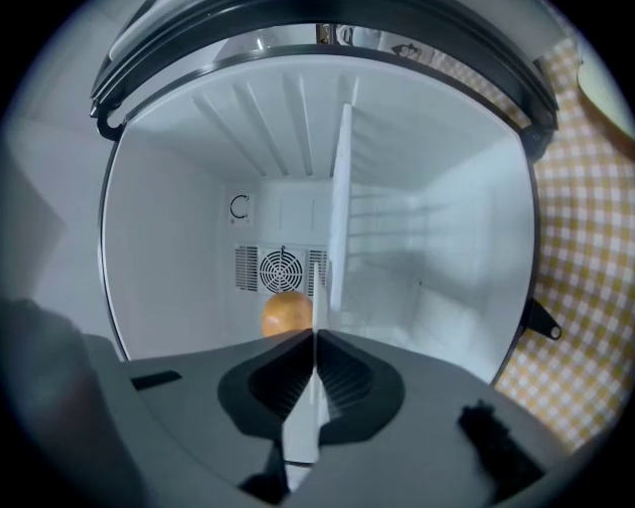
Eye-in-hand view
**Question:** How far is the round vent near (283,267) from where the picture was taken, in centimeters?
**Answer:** 28 cm

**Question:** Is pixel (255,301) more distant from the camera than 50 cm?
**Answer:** Nope

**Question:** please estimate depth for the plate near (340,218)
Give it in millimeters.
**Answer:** 115 mm

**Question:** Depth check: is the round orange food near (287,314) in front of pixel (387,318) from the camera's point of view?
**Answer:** Yep

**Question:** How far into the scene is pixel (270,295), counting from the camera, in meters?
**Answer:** 0.28 m

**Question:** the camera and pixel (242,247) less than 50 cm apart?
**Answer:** Yep

